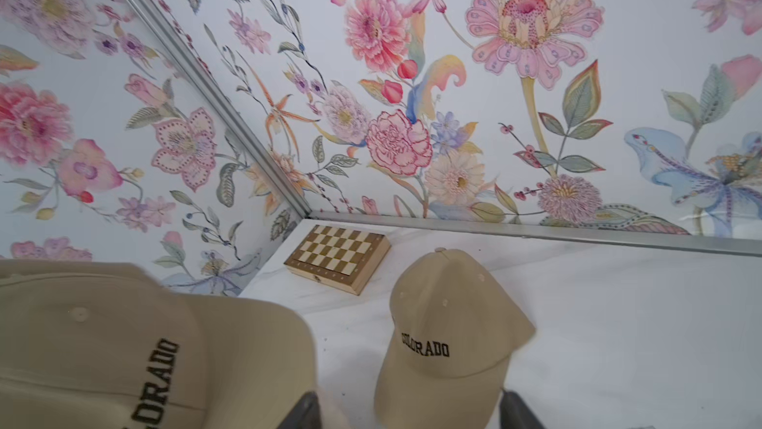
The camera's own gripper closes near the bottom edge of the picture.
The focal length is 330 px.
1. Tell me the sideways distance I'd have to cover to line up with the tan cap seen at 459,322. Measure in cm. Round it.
right: 6
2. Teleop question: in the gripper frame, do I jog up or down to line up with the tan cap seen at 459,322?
down
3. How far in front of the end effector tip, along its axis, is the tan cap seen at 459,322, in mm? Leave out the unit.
252
